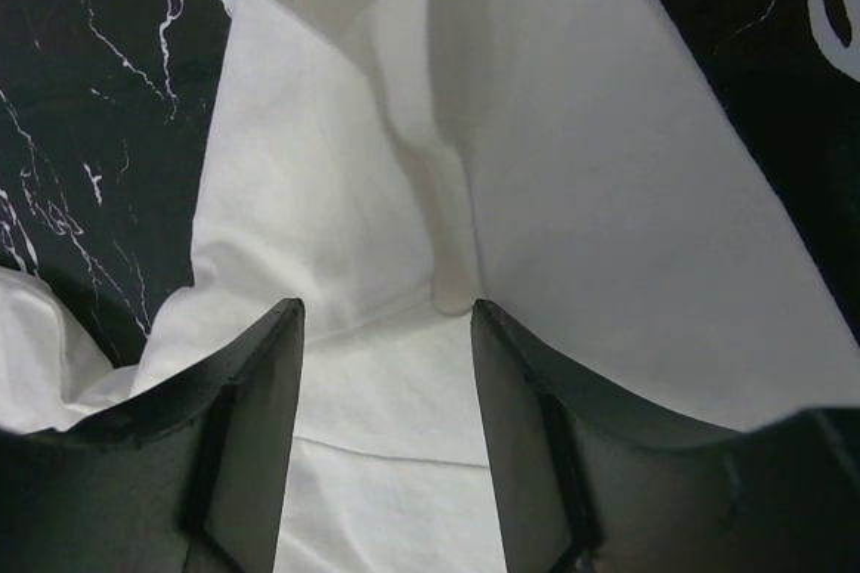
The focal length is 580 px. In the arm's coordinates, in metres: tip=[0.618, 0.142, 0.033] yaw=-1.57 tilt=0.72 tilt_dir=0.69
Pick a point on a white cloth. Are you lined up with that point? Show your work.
White cloth: at (464, 90)
Where the gripper would land if lowered vertically: (413, 291)
Gap right in the image: about 0.013 m
Gap up in the image: about 0.055 m
Image right, in the arm's axes = (cos(yaw), sin(yaw)) = (cos(-1.57), sin(-1.57)) = (0.001, -1.000)
Image up, in the arm's axes = (-sin(yaw), cos(yaw)) = (1.000, 0.001)
Move = gap right * image right + gap up * image up = 0.013 * (0.001, -1.000) + 0.055 * (1.000, 0.001) = (0.055, -0.013) m
New position = tip + move = (0.618, 0.142) + (0.055, -0.013) = (0.673, 0.129) m
Length of the move = sqrt(0.055^2 + (-0.013)^2) = 0.057 m
Lined up (within 0.02 m)? 0.057 >= 0.02, so no
